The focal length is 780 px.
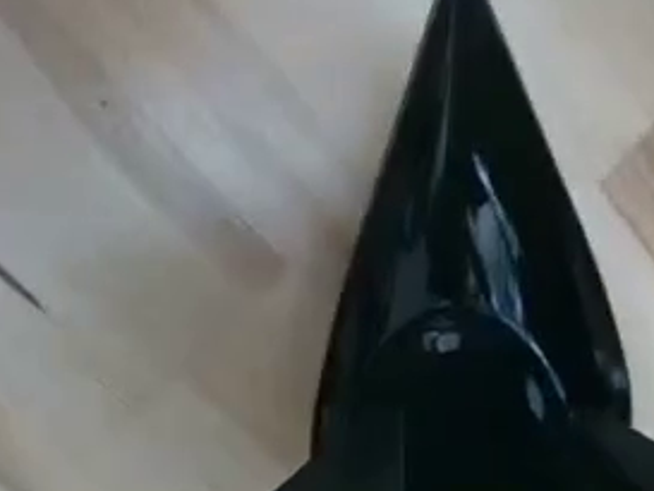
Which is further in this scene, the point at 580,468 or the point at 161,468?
the point at 161,468

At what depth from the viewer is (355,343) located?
11.1 cm

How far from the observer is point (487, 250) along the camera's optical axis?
0.361 feet

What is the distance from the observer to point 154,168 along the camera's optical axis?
12.1cm

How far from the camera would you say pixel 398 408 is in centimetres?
10.7

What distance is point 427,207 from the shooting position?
11.1cm

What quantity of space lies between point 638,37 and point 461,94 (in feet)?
0.139

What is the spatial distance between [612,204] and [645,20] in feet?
0.107

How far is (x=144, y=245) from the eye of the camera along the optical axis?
0.120 m

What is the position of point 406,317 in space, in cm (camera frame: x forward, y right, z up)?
(10.9, 1.1, -1.0)

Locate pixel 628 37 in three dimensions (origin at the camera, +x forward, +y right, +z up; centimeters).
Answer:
(13.3, 5.2, 3.6)

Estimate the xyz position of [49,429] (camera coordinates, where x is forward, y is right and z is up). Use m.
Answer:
(0.117, -0.040, -0.027)

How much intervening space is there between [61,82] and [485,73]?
2.41 inches

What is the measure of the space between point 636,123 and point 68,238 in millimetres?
94

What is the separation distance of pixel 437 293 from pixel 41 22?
6.9cm

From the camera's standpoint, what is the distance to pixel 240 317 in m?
0.122

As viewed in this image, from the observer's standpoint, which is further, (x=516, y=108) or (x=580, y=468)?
(x=516, y=108)

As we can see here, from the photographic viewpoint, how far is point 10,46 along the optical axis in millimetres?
119

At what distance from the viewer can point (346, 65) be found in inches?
4.95
